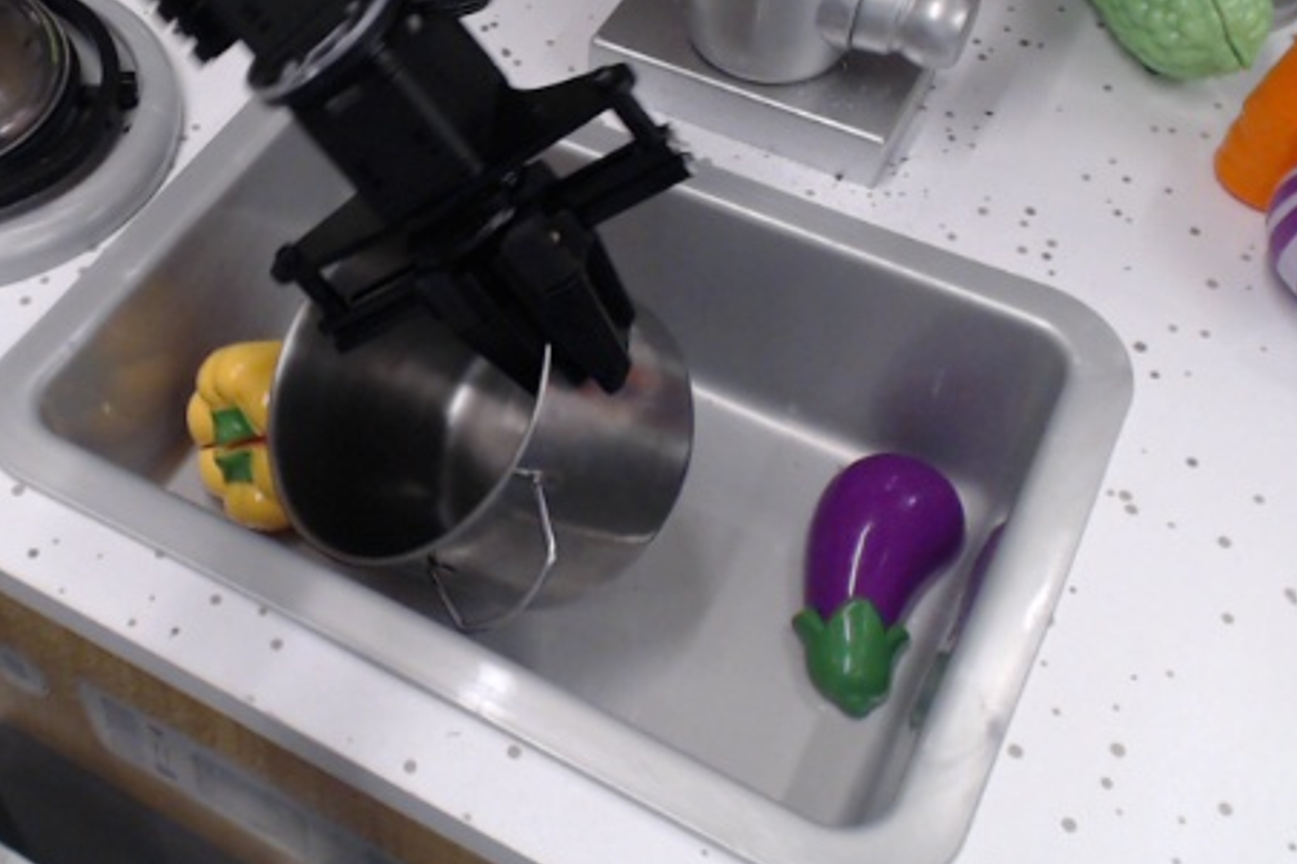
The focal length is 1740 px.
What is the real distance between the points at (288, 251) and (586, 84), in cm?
8.7
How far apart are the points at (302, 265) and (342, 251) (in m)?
0.01
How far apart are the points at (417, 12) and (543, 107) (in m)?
0.04
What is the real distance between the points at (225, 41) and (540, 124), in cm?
7.2
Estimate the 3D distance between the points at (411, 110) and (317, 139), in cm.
2.3
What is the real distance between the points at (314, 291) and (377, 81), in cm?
6.9
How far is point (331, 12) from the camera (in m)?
0.37
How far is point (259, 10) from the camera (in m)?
0.37
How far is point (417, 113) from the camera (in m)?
0.38
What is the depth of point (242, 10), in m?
0.37
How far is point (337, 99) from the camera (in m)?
0.38
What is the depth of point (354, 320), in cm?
42.3
